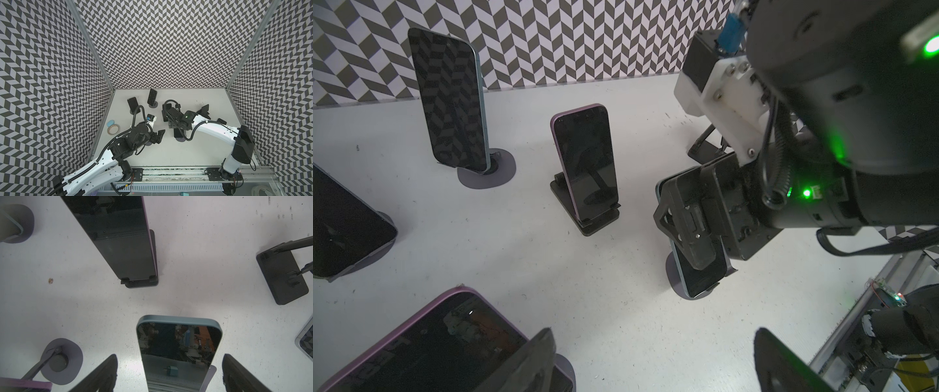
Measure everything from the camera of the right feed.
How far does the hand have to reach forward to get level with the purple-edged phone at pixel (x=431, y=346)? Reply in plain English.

That'd be 2.2 cm.

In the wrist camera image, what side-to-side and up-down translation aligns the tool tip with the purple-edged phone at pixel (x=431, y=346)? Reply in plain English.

Adjust 12.6 cm to the left and 3.3 cm down.

